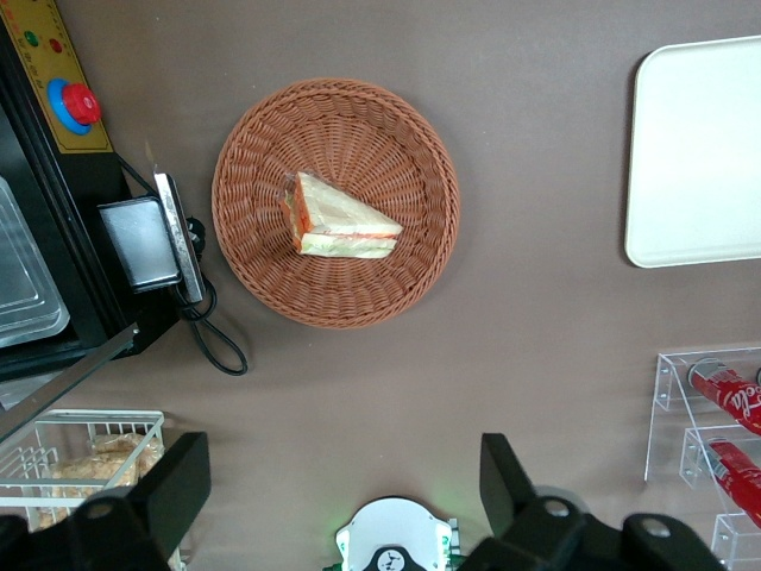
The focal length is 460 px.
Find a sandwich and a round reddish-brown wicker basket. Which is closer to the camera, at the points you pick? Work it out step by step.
Sandwich: pixel (346, 219), depth ~ 50.8 cm
Round reddish-brown wicker basket: pixel (262, 156), depth ~ 56.1 cm
Compare the depths: 50.8 < 56.1
Closer: sandwich
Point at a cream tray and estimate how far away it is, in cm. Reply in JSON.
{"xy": [700, 156], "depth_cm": 56.5}
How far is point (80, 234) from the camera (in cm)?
48.4
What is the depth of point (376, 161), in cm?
56.0
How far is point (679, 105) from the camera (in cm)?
54.8
